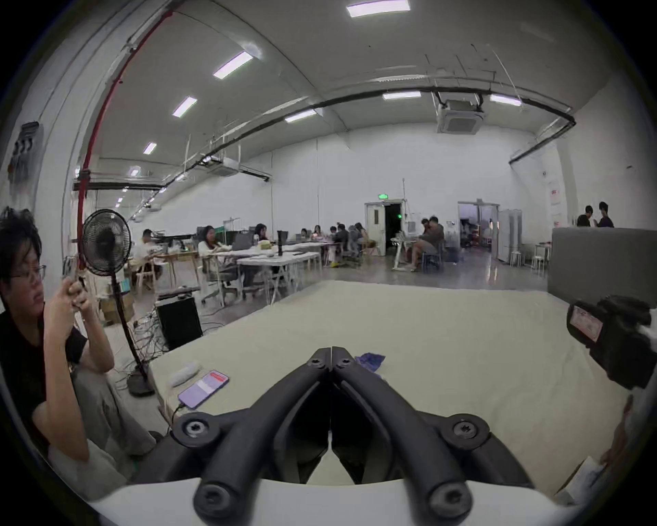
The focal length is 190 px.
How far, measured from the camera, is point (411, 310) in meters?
0.96

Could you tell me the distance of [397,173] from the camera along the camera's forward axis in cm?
647.0

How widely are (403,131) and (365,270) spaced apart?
5.77m

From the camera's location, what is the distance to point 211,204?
914.1 cm

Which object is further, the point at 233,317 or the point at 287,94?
the point at 287,94

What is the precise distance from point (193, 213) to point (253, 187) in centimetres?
390.9

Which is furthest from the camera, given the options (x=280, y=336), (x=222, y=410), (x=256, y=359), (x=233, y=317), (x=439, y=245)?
(x=439, y=245)

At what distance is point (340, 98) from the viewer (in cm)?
298.6

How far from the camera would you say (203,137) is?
5.61 meters

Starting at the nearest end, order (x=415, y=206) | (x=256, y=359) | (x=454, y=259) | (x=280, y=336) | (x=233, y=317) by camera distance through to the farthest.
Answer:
(x=256, y=359) → (x=280, y=336) → (x=233, y=317) → (x=454, y=259) → (x=415, y=206)

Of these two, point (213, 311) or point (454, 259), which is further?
point (454, 259)

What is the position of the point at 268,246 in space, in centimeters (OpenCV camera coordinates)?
(-69.4, -19.8, 215.9)

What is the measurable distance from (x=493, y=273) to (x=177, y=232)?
551.71 inches

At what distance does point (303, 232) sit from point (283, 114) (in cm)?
430.5

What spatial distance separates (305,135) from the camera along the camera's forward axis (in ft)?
23.32

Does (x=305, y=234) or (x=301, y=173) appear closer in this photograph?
(x=305, y=234)

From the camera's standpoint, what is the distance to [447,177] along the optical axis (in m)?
5.78

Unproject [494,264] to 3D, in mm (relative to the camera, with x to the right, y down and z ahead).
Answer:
(5338, 28, 4776)

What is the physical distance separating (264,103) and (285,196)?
14.077 feet

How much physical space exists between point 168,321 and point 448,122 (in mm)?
5345

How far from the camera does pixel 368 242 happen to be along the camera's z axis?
19.484 ft

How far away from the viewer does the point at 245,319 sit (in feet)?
2.98

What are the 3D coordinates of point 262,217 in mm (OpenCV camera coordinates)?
(-3216, -2226, 8985)
